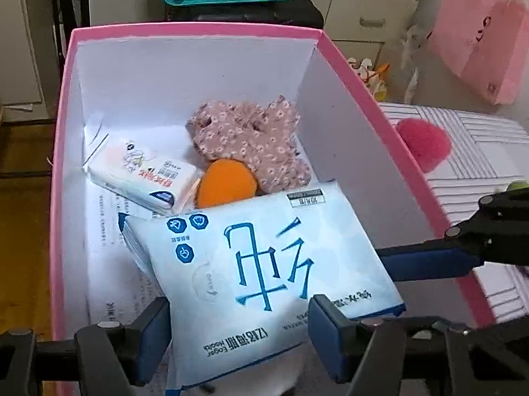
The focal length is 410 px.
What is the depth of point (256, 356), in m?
0.15
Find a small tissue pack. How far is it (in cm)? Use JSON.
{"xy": [237, 271], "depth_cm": 16.8}
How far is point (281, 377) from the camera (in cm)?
19.4
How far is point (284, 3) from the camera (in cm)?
85.7
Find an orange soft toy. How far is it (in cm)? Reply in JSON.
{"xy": [228, 182], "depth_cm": 29.9}
